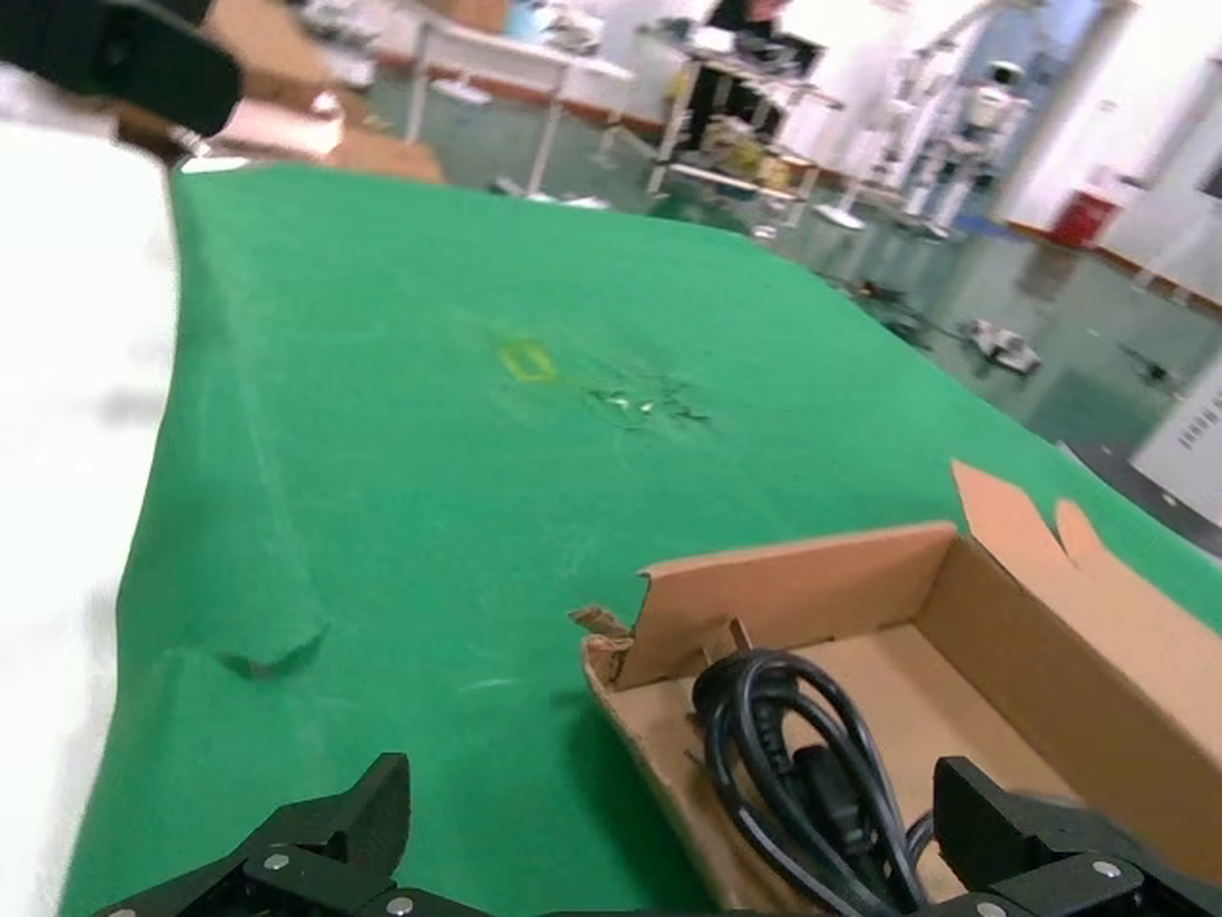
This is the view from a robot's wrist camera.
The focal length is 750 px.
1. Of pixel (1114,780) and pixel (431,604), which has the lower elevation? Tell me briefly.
It's pixel (431,604).
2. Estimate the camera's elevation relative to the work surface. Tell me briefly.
It's 21.6 cm up.
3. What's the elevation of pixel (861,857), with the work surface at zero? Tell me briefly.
It's 3.4 cm up.
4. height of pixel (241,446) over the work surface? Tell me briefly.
It's 3.0 cm up.
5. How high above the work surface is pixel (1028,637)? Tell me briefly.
Its height is 3.9 cm.
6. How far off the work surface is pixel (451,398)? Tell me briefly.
Its height is 0.0 cm.
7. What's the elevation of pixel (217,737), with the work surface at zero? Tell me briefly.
It's 1.5 cm up.
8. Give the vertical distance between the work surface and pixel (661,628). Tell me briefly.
Its height is 3.3 cm.
